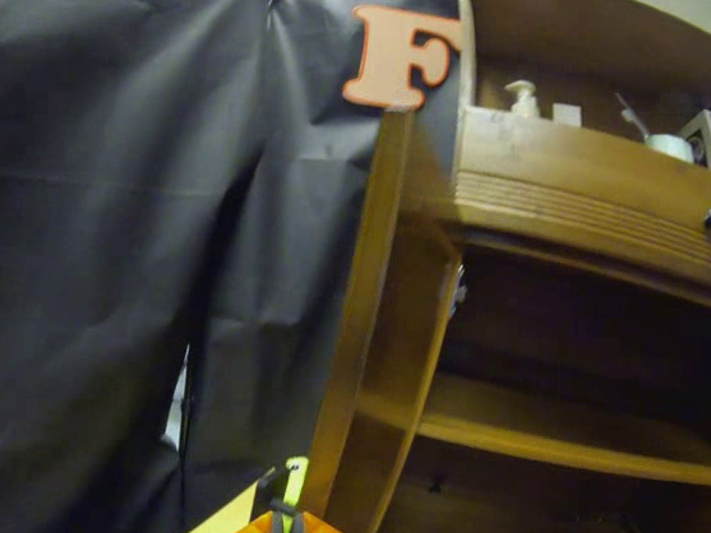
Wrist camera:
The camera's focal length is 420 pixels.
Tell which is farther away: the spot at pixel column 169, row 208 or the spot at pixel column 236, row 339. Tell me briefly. Probably the spot at pixel column 236, row 339.
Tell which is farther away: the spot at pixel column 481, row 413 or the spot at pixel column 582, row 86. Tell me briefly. Probably the spot at pixel column 582, row 86.
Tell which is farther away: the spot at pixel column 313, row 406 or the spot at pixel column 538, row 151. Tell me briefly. Probably the spot at pixel column 313, row 406.
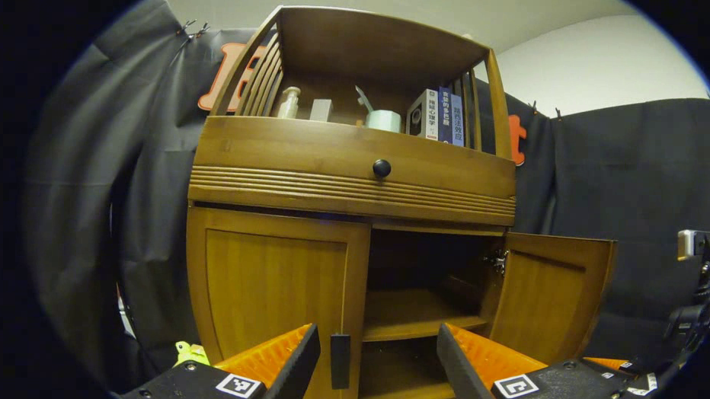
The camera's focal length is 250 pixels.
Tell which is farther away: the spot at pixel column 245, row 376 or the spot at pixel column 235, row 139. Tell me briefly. Probably the spot at pixel column 235, row 139.
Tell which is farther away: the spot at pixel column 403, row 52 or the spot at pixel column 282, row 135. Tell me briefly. Probably the spot at pixel column 403, row 52.
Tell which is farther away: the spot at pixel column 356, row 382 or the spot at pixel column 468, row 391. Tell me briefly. Probably the spot at pixel column 356, row 382.
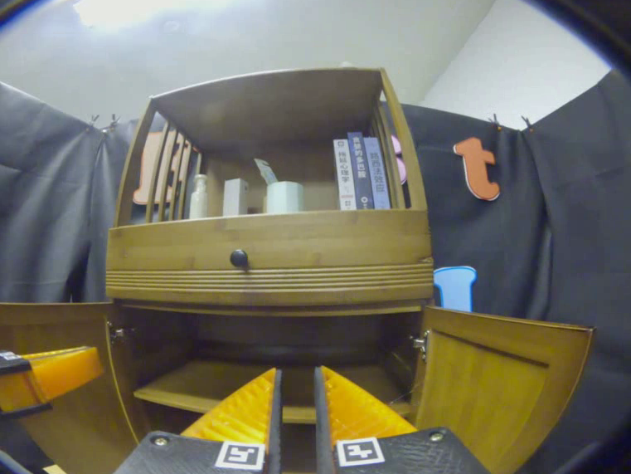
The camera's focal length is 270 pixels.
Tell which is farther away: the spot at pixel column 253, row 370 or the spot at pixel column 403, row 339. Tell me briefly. Probably the spot at pixel column 253, row 370.
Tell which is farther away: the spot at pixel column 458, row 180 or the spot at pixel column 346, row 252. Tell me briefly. Probably the spot at pixel column 458, row 180.
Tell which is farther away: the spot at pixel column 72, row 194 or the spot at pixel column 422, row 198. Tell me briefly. Probably the spot at pixel column 72, row 194.
